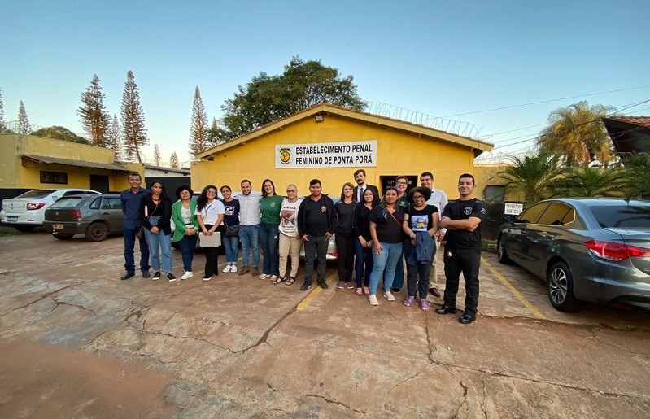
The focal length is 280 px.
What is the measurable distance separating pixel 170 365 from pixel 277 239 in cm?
246

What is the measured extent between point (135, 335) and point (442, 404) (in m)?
3.36

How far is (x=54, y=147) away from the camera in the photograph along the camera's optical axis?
15.6 m

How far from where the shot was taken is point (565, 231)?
3.87 meters

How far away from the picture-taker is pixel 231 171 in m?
11.7

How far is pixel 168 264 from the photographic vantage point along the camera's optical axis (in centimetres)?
500

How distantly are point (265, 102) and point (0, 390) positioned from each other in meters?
24.0

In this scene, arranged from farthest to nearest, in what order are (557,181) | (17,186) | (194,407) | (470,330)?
(17,186), (557,181), (470,330), (194,407)

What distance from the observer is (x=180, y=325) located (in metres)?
3.47

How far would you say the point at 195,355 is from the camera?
2932 millimetres

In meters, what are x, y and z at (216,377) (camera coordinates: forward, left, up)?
(2.58, 1.00, -1.55)

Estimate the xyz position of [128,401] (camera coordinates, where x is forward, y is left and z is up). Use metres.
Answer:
(2.31, 1.62, -1.58)

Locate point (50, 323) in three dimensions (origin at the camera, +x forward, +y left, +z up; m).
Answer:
(3.70, 3.61, -1.50)

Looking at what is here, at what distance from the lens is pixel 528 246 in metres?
4.81

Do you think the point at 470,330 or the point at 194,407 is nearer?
the point at 194,407

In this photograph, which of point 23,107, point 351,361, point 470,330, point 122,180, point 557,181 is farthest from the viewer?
point 23,107

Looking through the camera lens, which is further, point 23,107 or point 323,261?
point 23,107

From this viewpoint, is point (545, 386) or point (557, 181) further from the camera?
point (557, 181)

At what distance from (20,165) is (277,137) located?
13593 millimetres

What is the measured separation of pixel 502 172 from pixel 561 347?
344 inches

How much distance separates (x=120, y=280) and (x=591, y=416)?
6.36 metres

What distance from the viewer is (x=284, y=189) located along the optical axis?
10.9 meters

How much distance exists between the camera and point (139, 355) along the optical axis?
298cm
